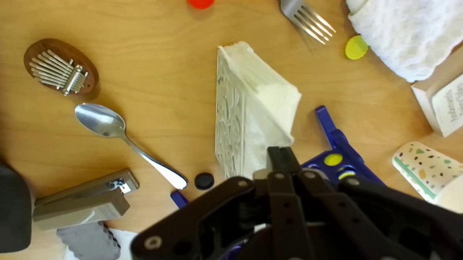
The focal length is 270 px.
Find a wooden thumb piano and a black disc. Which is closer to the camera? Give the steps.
Wooden thumb piano: at (62, 68), depth ≈ 28.3 cm
Black disc: at (204, 180), depth ≈ 42.1 cm
Comparison: 28.3 < 42.1
Closer: wooden thumb piano
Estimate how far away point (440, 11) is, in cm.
32.6
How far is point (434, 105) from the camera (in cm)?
39.5
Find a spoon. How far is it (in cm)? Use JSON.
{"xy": [112, 126], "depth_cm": 33.5}
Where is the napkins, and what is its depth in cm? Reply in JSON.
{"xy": [278, 94], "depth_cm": 19.1}
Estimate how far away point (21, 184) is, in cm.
35.8
